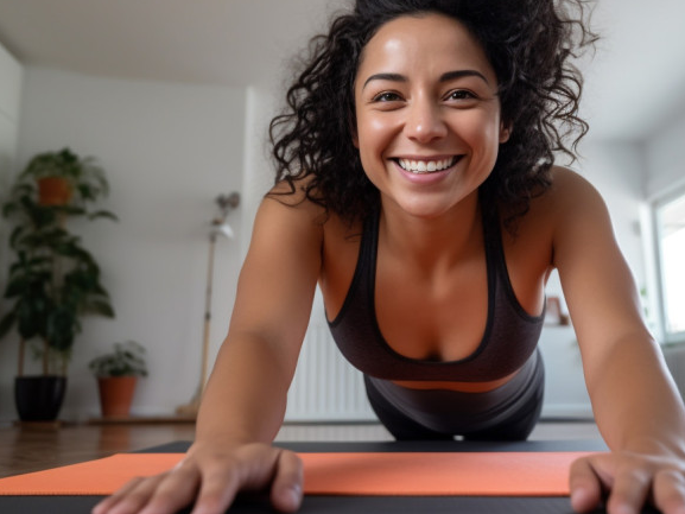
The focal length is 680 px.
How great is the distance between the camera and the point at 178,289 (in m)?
5.01

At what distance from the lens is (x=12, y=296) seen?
14.7ft

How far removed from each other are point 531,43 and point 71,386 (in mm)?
4514

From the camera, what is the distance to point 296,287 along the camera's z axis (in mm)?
1023

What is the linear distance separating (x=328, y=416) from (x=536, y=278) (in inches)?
154

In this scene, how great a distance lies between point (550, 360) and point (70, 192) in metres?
3.74

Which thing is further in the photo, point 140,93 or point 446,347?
point 140,93

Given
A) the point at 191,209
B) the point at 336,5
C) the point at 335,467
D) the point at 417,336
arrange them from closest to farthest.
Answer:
the point at 335,467
the point at 417,336
the point at 336,5
the point at 191,209

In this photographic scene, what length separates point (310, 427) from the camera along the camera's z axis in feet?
14.2

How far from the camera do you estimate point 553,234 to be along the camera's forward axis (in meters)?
1.14

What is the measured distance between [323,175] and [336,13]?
306mm

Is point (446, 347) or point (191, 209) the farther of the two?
point (191, 209)

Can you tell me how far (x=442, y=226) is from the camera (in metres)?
1.14

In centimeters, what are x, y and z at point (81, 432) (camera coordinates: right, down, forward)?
(-132, 89, 358)

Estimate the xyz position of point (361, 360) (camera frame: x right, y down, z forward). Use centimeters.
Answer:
(4, 20, 133)

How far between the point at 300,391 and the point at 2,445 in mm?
2588

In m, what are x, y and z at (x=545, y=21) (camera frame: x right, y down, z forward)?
(0.35, -0.41, 1.15)

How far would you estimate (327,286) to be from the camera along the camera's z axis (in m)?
1.25

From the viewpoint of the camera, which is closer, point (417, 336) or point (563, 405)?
point (417, 336)

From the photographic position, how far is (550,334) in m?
5.37

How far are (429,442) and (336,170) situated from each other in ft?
2.52

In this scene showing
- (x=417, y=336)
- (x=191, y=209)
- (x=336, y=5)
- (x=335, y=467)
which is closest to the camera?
(x=335, y=467)

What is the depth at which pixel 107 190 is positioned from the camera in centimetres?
500
